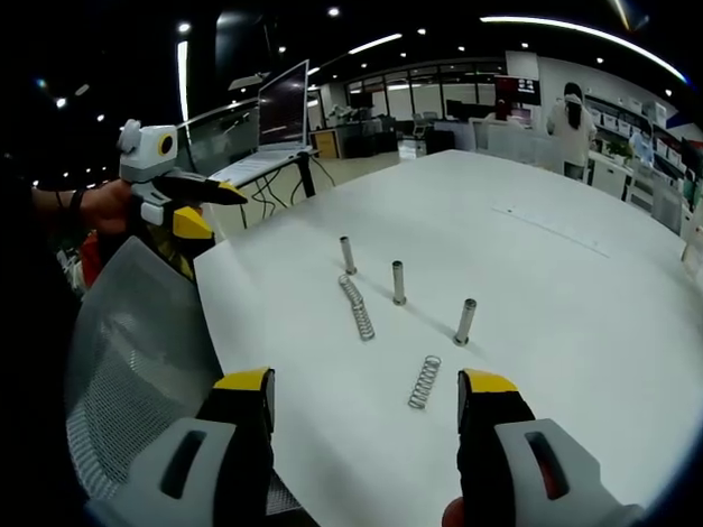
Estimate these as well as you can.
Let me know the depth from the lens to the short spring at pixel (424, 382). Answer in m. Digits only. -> 0.192
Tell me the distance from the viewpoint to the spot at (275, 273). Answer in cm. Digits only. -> 38.6
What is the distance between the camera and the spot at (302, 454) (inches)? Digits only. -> 6.1
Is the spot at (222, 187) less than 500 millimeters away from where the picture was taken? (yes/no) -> yes
